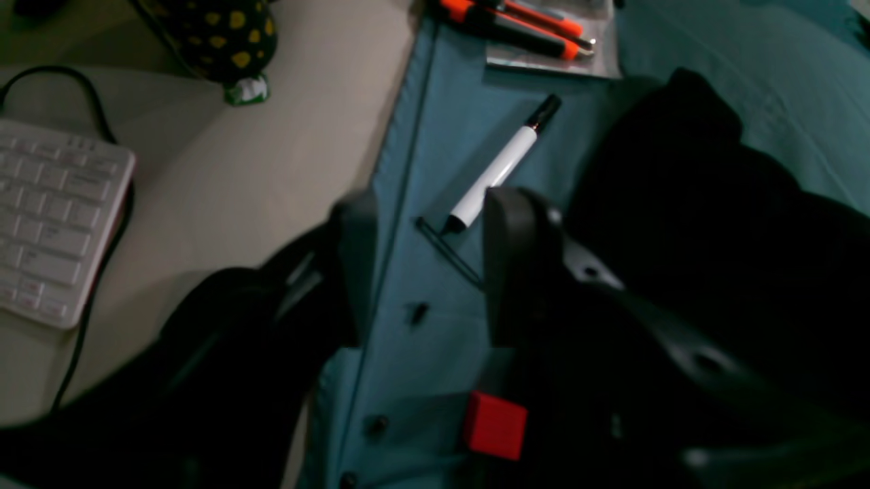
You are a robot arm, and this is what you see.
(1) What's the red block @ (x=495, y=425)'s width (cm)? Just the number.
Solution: 3.6
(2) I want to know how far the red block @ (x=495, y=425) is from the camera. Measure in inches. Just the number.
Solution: 8.7
